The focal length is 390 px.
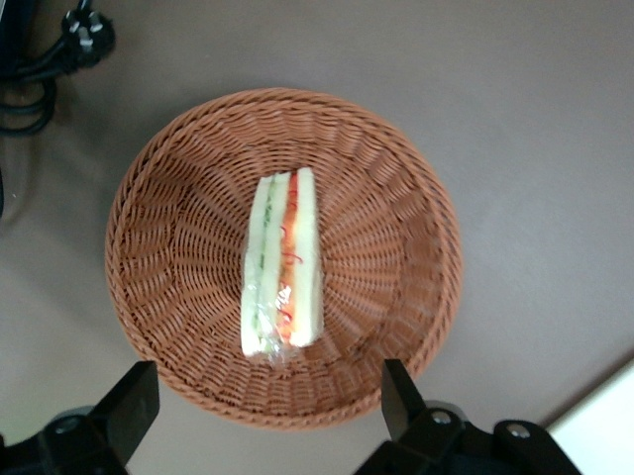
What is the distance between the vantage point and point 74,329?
0.392 meters

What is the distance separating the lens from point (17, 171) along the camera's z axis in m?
0.356

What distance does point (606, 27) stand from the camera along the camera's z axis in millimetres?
319

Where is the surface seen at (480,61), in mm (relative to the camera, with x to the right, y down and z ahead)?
(138, -155, 327)

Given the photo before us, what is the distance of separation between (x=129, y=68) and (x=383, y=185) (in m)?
0.246

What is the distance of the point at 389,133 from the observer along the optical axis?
29.0cm

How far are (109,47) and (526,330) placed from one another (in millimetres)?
461

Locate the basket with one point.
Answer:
[178,228]

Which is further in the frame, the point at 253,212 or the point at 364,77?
the point at 364,77

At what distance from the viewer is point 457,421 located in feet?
0.346

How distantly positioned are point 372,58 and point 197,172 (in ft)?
0.594

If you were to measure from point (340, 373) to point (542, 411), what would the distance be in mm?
224

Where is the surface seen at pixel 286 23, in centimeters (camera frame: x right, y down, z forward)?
(-2.8, -18.6, 32.4)

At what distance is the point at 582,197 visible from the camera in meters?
0.351

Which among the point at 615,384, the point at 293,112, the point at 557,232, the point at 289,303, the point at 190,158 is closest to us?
the point at 289,303

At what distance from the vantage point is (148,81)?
33.6 centimetres

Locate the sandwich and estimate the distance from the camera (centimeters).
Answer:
[284,263], 27.2 centimeters

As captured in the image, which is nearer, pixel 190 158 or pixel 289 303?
pixel 289 303

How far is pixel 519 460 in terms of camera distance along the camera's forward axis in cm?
9.0
